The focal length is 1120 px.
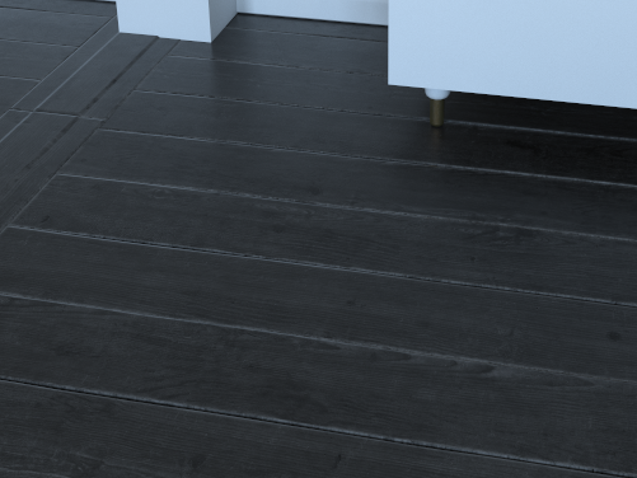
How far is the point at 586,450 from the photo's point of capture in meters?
1.46

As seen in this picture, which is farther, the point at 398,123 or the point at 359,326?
the point at 398,123

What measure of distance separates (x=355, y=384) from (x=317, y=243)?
341mm

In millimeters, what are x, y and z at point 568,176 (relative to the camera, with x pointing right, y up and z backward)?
(450, 111, -2004)

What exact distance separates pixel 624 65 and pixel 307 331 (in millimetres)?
740

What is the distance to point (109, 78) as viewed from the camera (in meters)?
2.37

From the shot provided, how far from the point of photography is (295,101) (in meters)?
2.28

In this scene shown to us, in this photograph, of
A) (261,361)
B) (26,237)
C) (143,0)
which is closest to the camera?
(261,361)

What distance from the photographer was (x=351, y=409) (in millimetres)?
1534

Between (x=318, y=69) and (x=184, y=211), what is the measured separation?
0.60 m

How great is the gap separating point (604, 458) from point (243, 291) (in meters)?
0.60

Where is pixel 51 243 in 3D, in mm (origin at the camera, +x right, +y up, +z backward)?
(-432, -3, -1881)

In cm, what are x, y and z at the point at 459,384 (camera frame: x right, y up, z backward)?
(19, -19, -157)

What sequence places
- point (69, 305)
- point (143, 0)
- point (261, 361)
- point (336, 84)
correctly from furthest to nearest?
point (143, 0)
point (336, 84)
point (69, 305)
point (261, 361)

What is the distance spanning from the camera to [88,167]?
6.83 ft

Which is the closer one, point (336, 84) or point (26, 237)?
point (26, 237)

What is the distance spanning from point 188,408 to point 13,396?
0.24 m

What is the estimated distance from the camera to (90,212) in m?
1.95

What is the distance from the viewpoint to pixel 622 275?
1753 mm

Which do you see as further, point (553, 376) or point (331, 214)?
point (331, 214)

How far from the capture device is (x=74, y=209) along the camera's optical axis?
196 centimetres

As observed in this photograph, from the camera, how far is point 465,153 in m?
2.08

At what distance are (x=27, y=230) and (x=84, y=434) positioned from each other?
507 millimetres
